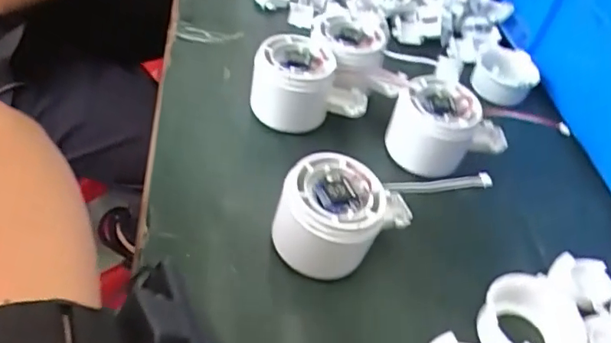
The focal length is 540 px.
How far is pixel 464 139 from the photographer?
1.229 feet

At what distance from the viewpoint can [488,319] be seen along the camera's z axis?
1.005ft

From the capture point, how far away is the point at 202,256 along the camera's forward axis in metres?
0.322

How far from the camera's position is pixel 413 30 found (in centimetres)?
54.1

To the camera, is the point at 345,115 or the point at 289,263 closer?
the point at 289,263

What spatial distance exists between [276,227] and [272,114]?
5.16 inches

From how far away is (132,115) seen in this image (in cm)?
67.1

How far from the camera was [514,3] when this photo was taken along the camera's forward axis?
0.559m

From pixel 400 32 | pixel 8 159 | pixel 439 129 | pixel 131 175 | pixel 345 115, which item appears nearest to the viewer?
pixel 8 159

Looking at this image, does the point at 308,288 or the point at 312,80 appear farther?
the point at 312,80

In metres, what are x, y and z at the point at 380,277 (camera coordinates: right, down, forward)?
(0.045, 0.063, 0.322)

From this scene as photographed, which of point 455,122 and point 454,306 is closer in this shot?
point 454,306

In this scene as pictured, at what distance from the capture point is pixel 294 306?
31.1 centimetres

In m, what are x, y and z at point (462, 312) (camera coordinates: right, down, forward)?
(0.089, 0.080, 0.308)

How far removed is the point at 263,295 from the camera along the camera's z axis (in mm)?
312

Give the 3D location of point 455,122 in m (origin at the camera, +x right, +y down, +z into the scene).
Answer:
(0.103, -0.033, 0.371)

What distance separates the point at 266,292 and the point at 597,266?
0.215 m

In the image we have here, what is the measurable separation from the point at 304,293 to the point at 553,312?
151 millimetres

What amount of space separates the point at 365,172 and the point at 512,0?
354 mm

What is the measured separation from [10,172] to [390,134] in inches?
10.12

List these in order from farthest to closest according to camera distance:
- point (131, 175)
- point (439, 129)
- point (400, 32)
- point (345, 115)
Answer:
point (131, 175) > point (400, 32) > point (345, 115) > point (439, 129)

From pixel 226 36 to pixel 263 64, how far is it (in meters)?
0.129

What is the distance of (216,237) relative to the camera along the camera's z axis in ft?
1.087
